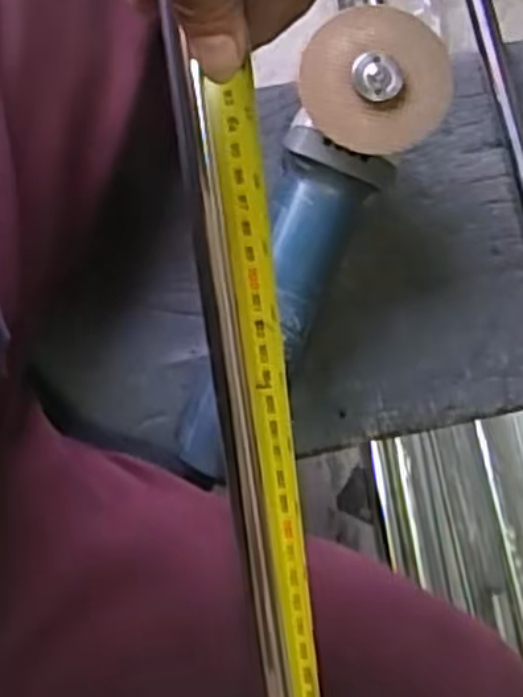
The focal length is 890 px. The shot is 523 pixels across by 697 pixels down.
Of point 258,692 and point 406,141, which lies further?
point 406,141

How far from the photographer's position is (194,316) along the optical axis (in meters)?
0.60

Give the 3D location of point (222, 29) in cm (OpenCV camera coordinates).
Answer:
(-1.4, -11.2, 29.8)

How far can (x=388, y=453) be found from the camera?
93.4 cm

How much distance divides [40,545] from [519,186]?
0.38 m

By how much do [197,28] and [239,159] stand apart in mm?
53

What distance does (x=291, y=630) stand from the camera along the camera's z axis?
375mm

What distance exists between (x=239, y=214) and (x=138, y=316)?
27.4 cm

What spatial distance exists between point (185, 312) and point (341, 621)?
0.723ft

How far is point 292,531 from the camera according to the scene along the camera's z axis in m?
0.37

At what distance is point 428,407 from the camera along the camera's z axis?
0.59m

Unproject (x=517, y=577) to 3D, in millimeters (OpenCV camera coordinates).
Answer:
(261, 227, 977)

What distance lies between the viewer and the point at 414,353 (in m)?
0.60

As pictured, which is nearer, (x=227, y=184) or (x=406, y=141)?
(x=227, y=184)

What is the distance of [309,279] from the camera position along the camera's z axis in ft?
1.75

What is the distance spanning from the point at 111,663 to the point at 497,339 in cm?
32.2

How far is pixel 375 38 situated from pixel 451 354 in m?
0.21

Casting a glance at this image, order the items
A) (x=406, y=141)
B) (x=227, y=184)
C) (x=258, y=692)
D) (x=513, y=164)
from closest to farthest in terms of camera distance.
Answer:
(x=227, y=184), (x=258, y=692), (x=406, y=141), (x=513, y=164)

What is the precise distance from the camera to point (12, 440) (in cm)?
45.0

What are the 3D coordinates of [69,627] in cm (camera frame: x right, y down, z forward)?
(-8.4, 11.7, 41.1)

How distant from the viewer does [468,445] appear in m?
0.96

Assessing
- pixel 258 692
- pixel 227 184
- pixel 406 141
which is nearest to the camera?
pixel 227 184
